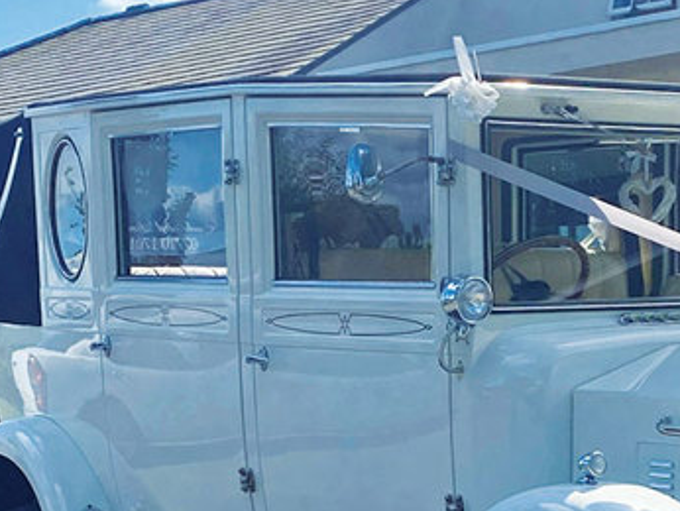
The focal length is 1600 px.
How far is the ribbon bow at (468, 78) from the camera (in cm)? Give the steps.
Endpoints: (455, 36), (479, 123)
Actual size ~ 26.0 cm
Apparent size = sqrt((479 - 455)**2 + (123 - 36)**2) = 90 px
Depth = focal length * actual size / apparent size = 1600 * 26.0 / 90 = 462.2 cm
